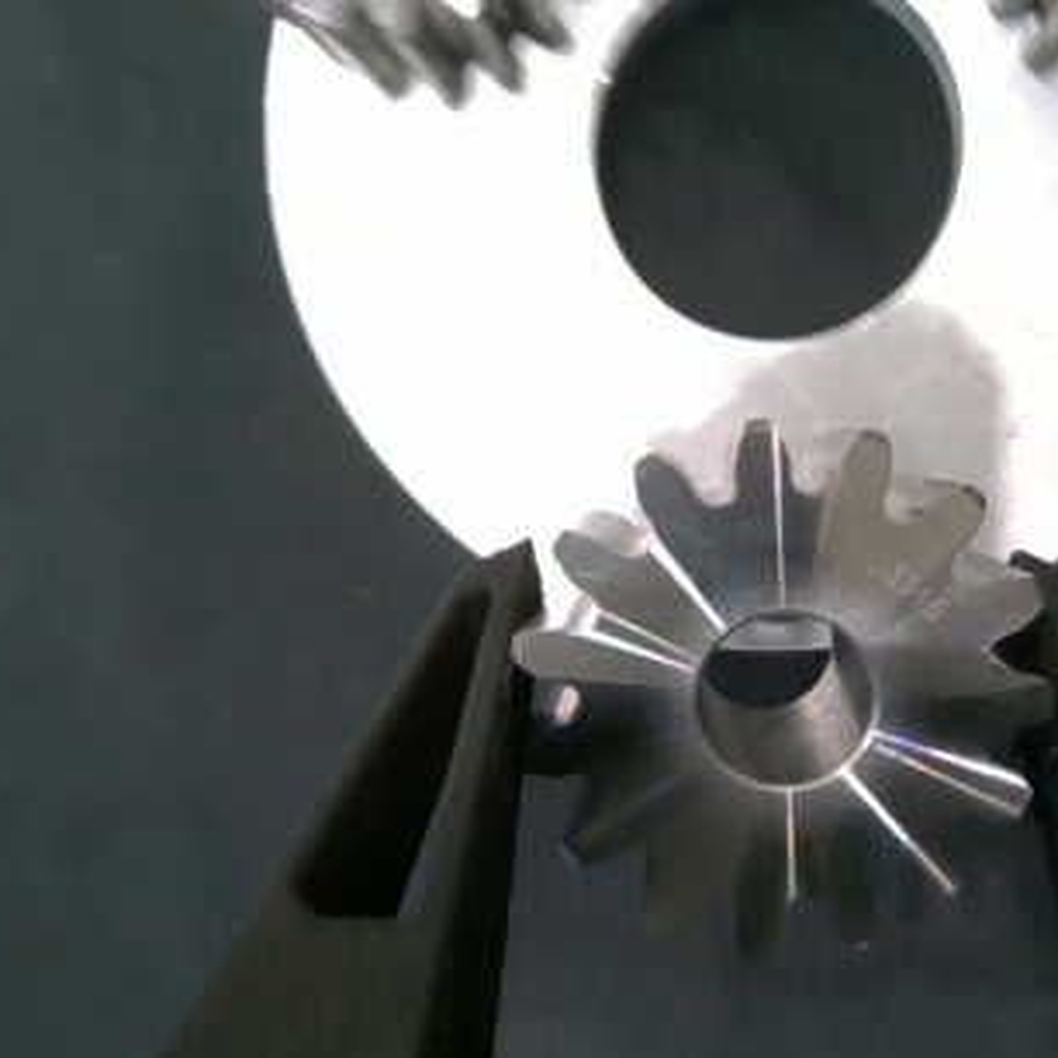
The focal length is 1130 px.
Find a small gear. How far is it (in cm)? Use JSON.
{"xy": [817, 589], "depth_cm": 10.1}
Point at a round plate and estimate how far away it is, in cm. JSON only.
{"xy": [516, 368], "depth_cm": 15.8}
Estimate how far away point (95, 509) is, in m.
0.170
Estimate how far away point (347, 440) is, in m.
0.168
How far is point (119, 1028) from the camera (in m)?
0.184
